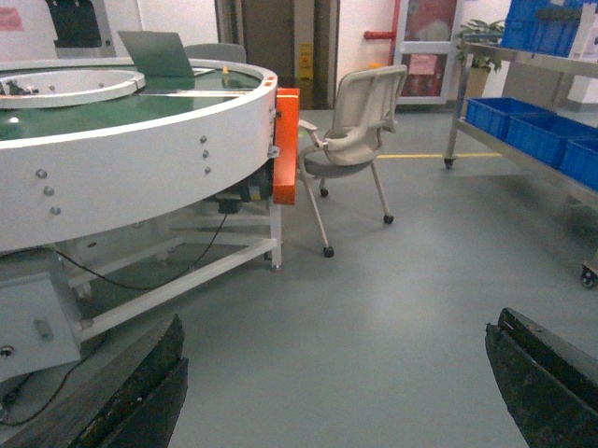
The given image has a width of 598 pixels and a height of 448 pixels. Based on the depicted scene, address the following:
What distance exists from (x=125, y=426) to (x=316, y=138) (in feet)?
5.395

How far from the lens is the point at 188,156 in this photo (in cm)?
100.8

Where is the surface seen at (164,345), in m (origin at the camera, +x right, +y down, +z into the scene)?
(-0.034, 0.026, 0.089)

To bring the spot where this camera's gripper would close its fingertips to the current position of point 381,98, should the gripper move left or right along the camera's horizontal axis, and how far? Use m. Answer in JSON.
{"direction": "right", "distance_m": 0.315}

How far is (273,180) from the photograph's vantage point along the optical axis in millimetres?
1422

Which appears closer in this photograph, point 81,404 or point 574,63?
point 81,404

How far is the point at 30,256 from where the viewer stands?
1.048 metres

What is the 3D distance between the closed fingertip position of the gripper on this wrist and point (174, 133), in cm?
96.8

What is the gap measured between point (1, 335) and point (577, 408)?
1.294 meters

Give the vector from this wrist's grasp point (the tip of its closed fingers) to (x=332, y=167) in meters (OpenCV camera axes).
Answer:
(0.101, -0.342, 1.697)

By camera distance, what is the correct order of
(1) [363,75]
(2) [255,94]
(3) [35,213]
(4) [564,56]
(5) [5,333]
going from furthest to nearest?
(4) [564,56] → (1) [363,75] → (2) [255,94] → (5) [5,333] → (3) [35,213]

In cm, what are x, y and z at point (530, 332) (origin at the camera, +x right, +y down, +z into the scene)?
(5.0, 2.2, 8.6)

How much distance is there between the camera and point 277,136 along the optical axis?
4.610 ft

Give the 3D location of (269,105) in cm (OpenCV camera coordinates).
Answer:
(-13.8, -45.2, 132.3)

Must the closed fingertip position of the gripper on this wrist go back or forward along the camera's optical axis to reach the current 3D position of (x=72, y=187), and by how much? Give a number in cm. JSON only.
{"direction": "forward", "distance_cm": 75.4}

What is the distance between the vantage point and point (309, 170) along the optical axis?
1822 mm

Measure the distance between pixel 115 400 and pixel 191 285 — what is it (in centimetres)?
147.9

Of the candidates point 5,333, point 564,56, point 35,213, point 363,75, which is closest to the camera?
point 35,213

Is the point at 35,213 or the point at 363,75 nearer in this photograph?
the point at 35,213

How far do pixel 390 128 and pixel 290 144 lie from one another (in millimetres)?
657

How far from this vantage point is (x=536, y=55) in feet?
6.429

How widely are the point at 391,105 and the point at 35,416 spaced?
180.6cm

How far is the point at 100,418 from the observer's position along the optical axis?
0.215ft

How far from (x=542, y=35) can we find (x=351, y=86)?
1.352 metres

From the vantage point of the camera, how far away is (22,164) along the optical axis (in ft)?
2.598

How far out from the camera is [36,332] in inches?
41.00

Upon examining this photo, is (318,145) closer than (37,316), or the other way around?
(37,316)
